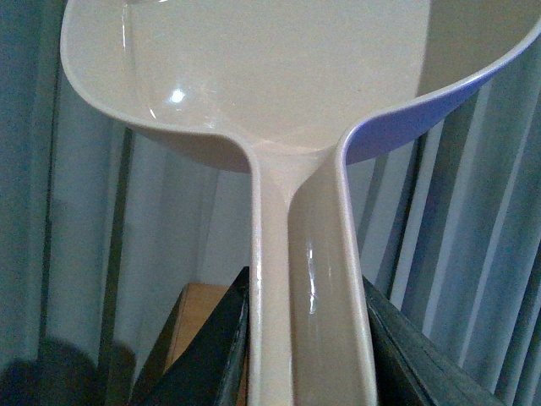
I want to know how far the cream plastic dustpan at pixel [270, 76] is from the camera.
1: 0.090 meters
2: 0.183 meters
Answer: 2
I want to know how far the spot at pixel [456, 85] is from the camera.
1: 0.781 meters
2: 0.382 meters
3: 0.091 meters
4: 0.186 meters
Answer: 3
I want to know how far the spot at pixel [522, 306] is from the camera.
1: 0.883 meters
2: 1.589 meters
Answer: 1
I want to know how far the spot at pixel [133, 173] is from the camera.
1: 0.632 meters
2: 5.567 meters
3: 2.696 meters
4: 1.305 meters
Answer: 1
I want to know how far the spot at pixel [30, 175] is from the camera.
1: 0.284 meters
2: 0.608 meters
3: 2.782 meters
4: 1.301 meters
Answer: 2
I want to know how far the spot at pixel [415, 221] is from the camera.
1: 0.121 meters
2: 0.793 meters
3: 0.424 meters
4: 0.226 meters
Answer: 2
